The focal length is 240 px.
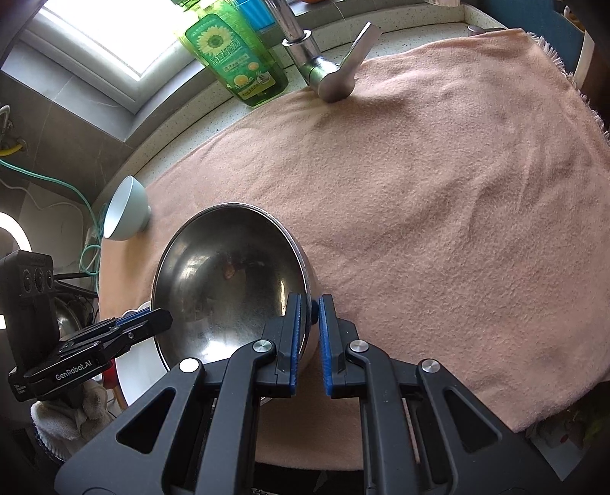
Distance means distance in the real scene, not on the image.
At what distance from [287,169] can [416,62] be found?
211 millimetres

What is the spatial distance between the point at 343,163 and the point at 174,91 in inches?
15.36

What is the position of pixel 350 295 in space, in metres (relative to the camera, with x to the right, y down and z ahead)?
(0.035, 0.044, 0.180)

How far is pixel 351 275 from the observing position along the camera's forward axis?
0.184 meters

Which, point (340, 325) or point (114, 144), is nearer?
point (340, 325)

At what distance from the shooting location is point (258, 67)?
0.870 feet

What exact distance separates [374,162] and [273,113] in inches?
6.05

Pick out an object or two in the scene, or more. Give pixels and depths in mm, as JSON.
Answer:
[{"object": "steel bowl", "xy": [228, 281], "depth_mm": 187}]

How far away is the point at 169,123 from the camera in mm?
391

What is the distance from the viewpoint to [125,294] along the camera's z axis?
32.0 cm

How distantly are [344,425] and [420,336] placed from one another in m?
0.101

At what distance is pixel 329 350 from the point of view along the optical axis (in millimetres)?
78

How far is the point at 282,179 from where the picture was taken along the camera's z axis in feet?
0.755

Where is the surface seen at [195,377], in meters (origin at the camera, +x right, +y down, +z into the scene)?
(-0.036, 0.045, 0.061)

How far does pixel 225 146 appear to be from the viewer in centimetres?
28.8

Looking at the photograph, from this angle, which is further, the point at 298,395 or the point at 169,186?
the point at 169,186

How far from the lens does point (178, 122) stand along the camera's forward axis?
0.398 meters

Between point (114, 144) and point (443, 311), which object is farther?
point (114, 144)
